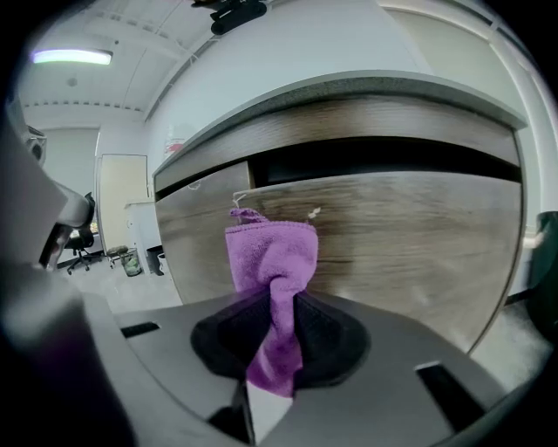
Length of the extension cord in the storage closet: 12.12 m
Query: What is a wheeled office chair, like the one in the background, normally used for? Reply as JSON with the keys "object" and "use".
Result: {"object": "office chair", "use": "sitting on, usually at a desk"}
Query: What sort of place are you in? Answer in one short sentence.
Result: I am in an indoor room that looks like an office or lab.
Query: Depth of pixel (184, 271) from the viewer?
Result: 294 mm.
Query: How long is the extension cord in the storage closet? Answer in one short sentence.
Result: The extension cord is 12.12 m long.
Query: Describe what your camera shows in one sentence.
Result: A purple cloth is held in a gripper in front of a wood-grain cabinet, with an office chair and a bright ceiling light in the background.
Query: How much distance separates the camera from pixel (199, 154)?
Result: 196 mm.
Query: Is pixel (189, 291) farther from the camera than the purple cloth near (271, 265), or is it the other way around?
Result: Pixel (189, 291).
